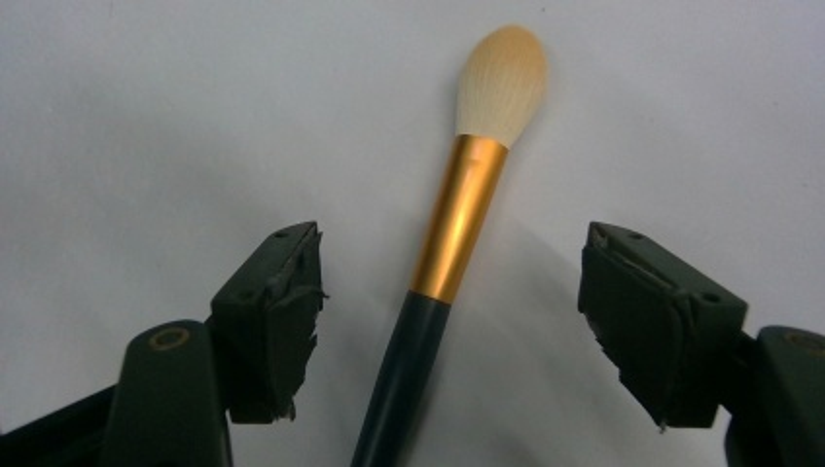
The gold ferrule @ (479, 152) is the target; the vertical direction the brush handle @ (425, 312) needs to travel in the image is up.
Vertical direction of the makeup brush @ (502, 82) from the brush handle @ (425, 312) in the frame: up
